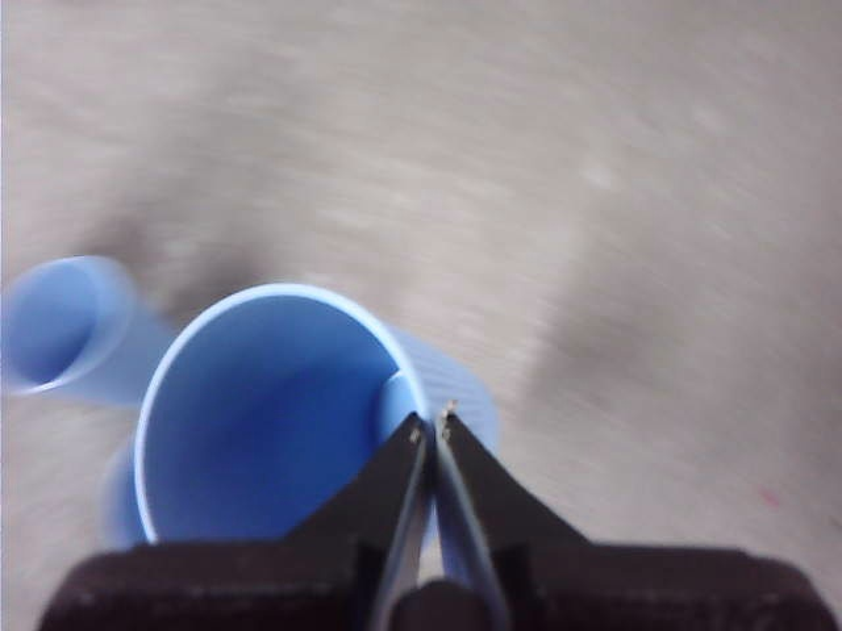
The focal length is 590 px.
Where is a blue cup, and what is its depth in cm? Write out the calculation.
Location: (83, 338)
Edges: (80, 397), (95, 256)
Span in the image = sqrt((95 - 80)^2 + (397 - 256)^2) = 142 px
Real span ≈ 8.7 cm
Distance = focal length * real span / span in the image = 590 * 8.7 / 142 = 36.1 cm
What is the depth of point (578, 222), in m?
0.42
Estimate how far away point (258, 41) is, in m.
0.55
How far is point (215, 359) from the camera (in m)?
0.17
